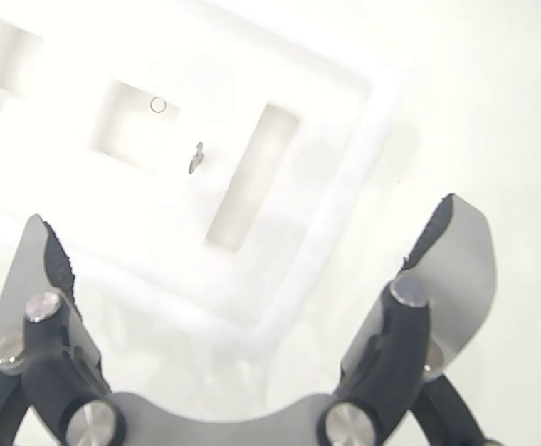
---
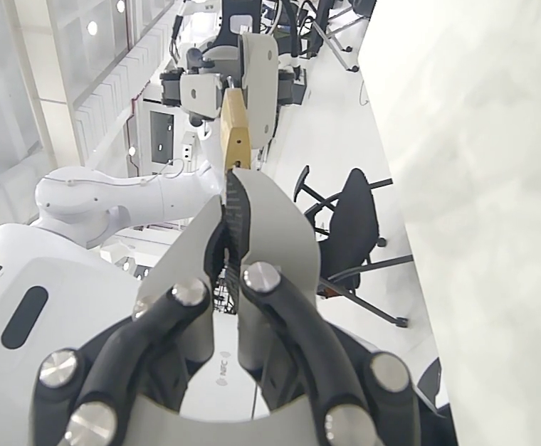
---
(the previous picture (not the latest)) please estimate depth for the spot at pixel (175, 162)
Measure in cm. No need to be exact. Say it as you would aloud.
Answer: Twenty-one centimetres.
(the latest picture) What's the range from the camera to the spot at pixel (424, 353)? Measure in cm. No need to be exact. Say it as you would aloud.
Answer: One hundred fifty-five centimetres.
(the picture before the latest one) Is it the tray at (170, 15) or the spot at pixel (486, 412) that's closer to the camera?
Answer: The tray at (170, 15).
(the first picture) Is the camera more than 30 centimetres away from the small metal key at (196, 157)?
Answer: No.
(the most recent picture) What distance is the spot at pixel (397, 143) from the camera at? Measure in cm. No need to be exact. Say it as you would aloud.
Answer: Fifty-five centimetres.
